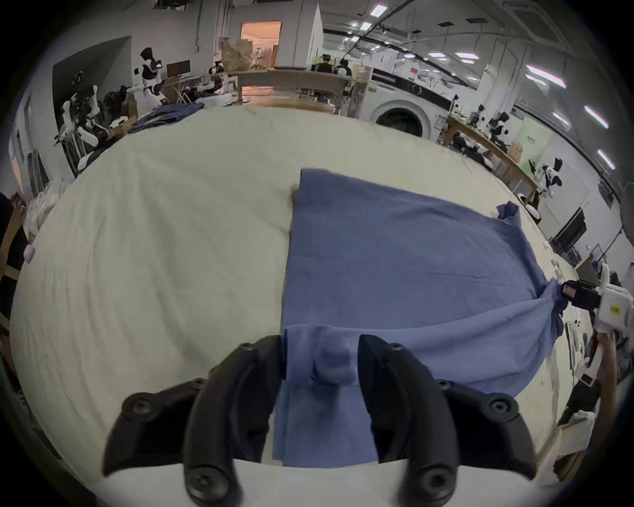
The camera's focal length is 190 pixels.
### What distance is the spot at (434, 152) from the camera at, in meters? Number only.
0.550

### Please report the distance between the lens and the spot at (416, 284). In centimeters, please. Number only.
18.0

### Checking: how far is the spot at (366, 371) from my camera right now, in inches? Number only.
3.5

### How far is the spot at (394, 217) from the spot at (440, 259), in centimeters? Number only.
8.1

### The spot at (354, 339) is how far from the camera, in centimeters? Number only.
12.5

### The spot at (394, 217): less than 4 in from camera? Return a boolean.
False

